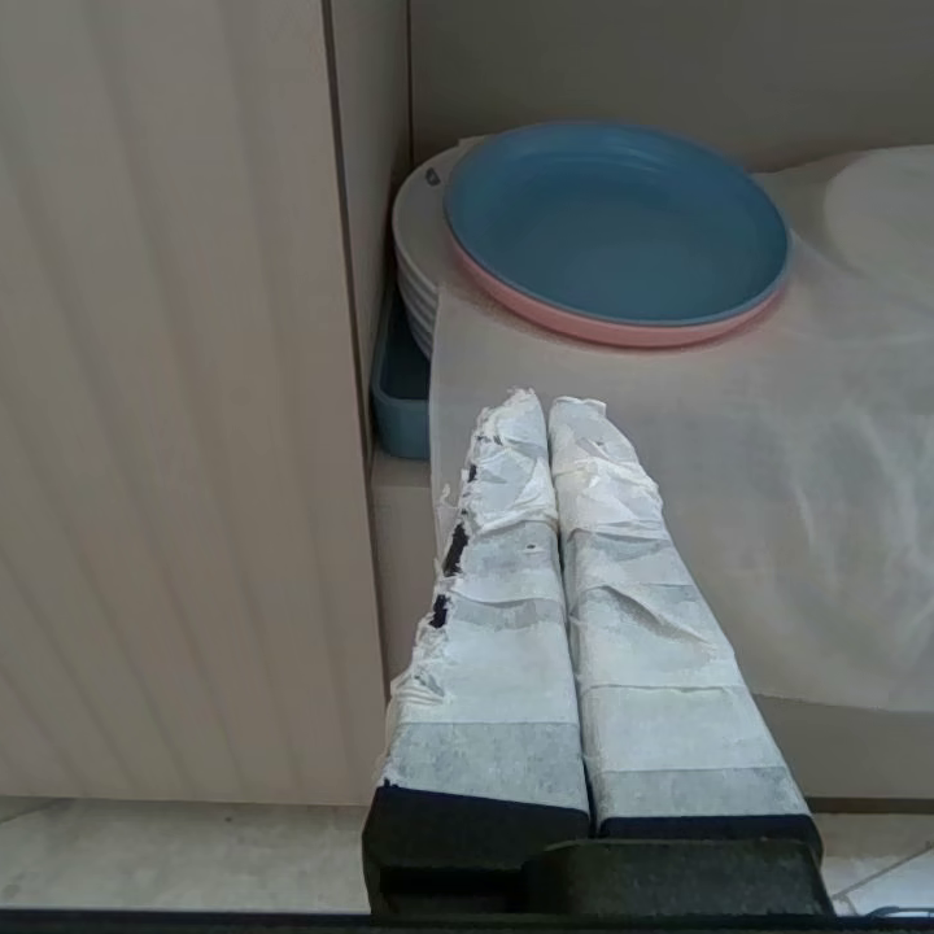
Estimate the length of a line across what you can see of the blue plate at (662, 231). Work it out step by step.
Real size ≈ 19.5 cm
Endpoints: (447, 195), (787, 252)
Size in the image = sqrt((787 - 447)^2 + (252 - 195)^2) = 345 px
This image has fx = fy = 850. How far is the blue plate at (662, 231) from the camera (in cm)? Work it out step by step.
Depth = focal length * real size / size in the image = 850 * 19.5 / 345 = 48.0 cm
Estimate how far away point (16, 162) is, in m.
0.304
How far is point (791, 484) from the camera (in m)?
0.446
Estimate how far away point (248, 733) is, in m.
0.599
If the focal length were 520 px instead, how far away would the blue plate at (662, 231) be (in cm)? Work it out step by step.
Depth = focal length * real size / size in the image = 520 * 19.5 / 345 = 29.4 cm
